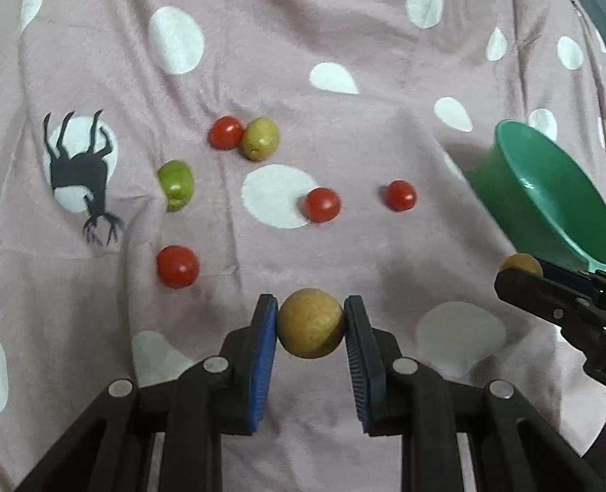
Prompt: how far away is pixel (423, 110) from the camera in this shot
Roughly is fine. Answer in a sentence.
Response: The range from the camera to pixel (423, 110) is 0.41 meters.

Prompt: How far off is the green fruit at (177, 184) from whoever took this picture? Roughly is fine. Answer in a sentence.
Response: The range from the camera to the green fruit at (177, 184) is 0.22 meters.

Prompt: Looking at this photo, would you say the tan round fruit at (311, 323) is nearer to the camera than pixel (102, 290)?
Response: yep

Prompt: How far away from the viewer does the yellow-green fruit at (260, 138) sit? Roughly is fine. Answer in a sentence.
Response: The scene depth at the yellow-green fruit at (260, 138) is 0.26 meters.

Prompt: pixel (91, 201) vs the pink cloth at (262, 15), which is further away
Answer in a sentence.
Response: Of pixel (91, 201) and the pink cloth at (262, 15), the more distant from the viewpoint is the pink cloth at (262, 15).

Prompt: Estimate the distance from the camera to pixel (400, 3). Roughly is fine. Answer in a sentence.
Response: Pixel (400, 3) appears at a camera distance of 0.30 meters.

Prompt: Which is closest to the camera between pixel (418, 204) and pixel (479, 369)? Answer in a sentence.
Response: Of pixel (418, 204) and pixel (479, 369), the one in front from the camera's view is pixel (479, 369).

